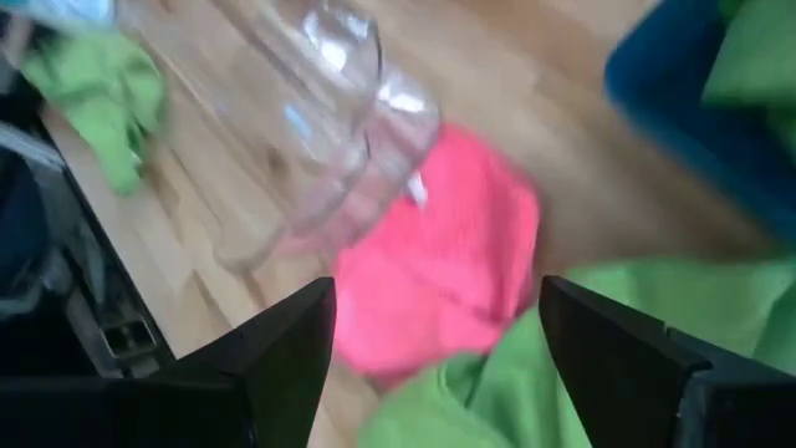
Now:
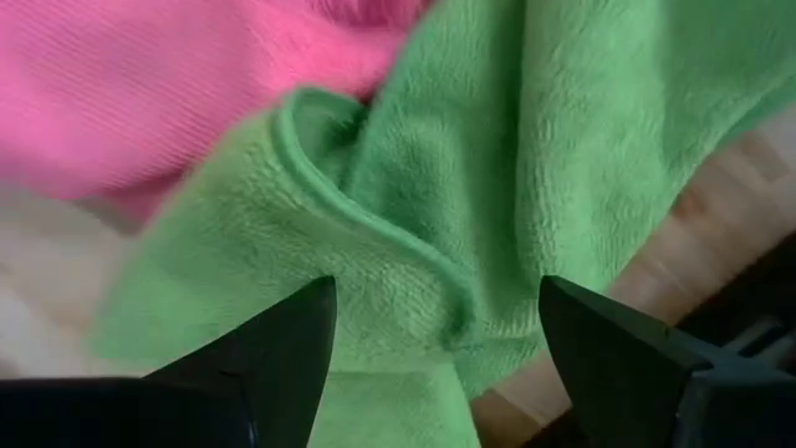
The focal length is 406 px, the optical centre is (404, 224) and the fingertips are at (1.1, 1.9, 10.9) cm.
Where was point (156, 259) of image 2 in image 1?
[391, 413]
